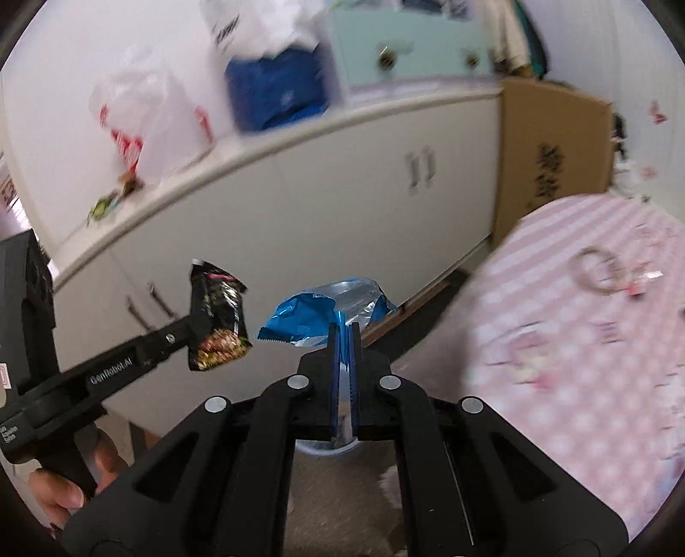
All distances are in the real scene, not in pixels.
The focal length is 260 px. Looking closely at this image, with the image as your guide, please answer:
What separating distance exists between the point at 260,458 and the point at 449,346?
8.12 inches

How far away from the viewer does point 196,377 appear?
0.62 metres

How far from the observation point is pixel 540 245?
0.21 meters

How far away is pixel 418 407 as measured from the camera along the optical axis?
65 mm

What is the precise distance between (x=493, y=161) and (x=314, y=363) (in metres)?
1.13

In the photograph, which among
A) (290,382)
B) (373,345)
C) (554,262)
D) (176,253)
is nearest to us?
(290,382)

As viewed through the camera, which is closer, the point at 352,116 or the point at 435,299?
the point at 352,116

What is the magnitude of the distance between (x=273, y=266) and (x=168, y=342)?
475 millimetres

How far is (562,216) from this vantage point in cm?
23.2

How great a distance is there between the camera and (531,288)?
17.7 centimetres

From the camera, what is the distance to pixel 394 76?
61.8cm

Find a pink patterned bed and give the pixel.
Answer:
(578, 326)

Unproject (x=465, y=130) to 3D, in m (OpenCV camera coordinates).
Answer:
(0.404, -0.445, 0.731)

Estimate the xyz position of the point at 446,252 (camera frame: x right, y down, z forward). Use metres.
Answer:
(0.409, -0.046, 1.004)

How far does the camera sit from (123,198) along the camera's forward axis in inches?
21.82

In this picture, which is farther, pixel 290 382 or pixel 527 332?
pixel 527 332

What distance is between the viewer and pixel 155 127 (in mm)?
410

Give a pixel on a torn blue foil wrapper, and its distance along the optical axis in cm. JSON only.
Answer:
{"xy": [326, 313], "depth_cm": 14.3}

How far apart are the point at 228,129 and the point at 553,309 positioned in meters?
0.98
